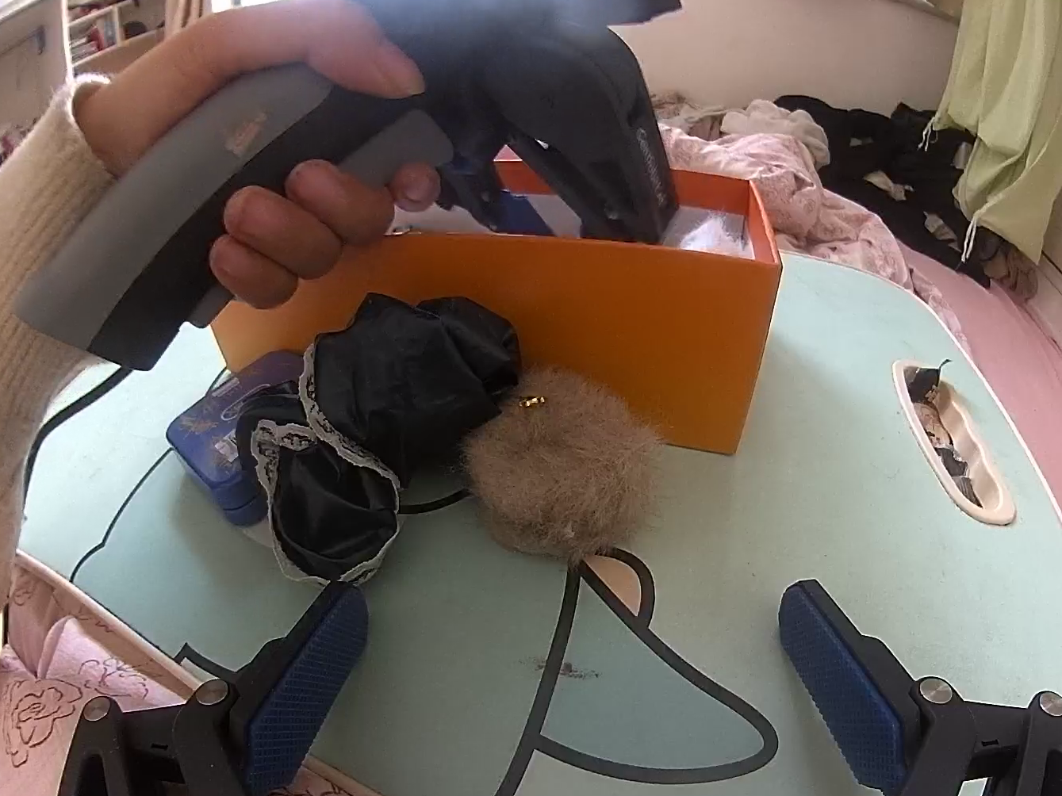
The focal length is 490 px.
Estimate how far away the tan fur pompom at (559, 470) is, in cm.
12.5
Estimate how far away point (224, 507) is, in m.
0.126
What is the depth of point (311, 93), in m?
0.079
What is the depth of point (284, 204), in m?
0.087
